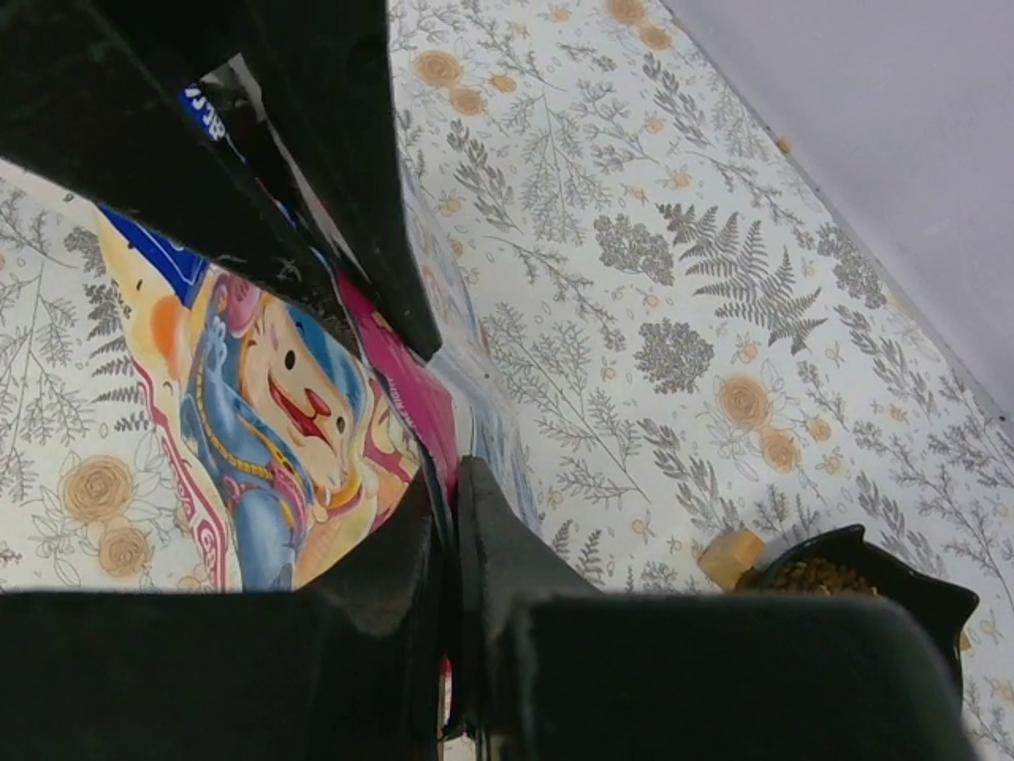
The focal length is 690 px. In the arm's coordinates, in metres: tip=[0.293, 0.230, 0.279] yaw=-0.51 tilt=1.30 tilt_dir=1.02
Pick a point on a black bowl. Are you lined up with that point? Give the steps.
Black bowl: at (938, 603)
Where the gripper would land if lowered straight down: (387, 611)
Gap right in the image ≈ 0.311 m
Gap up in the image ≈ 0.002 m
Image right, in the arm's axes = (cos(yaw), sin(yaw)) = (cos(-0.51), sin(-0.51)) = (0.873, -0.488)
Image up, in the arm's axes = (-sin(yaw), cos(yaw)) = (0.488, 0.873)
Move = gap right × image right + gap up × image up = 0.311 × (0.873, -0.488) + 0.002 × (0.488, 0.873) = (0.272, -0.150) m
Goal = tip + move = (0.293, 0.230) + (0.272, -0.150) = (0.565, 0.080) m
Length of the move = √(0.272² + (-0.150)²) = 0.311 m
Lined up (within 0.02 m)? 0.311 ≥ 0.02, so no
